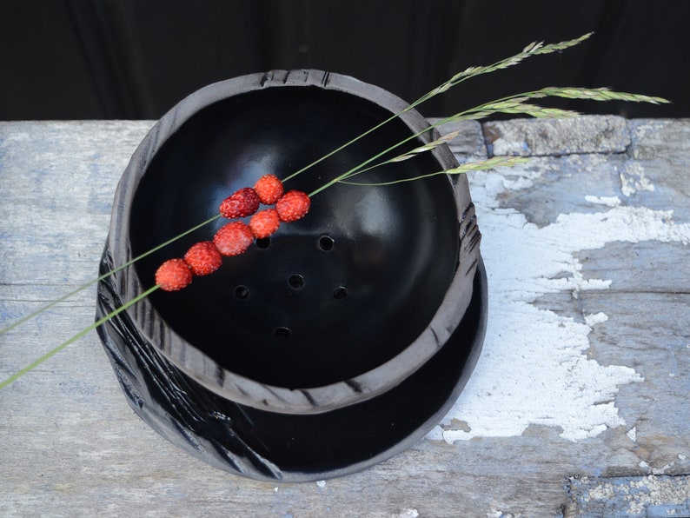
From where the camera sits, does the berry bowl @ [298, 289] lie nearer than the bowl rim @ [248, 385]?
no

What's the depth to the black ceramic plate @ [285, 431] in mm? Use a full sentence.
The range from the camera to the black ceramic plate @ [285, 431] is 390 mm.

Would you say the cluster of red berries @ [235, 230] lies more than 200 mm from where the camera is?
yes

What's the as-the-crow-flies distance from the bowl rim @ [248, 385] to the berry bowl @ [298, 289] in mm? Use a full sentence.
distance from the bowl rim @ [248, 385] to the berry bowl @ [298, 289] is roughly 84 mm

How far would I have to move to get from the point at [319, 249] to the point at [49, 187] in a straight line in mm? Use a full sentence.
The direct distance between the point at [319, 249] and the point at [49, 187] works out to 127 mm.

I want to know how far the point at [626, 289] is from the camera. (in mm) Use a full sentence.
In this image, the depth of the point at [626, 289] is roughly 435 mm.

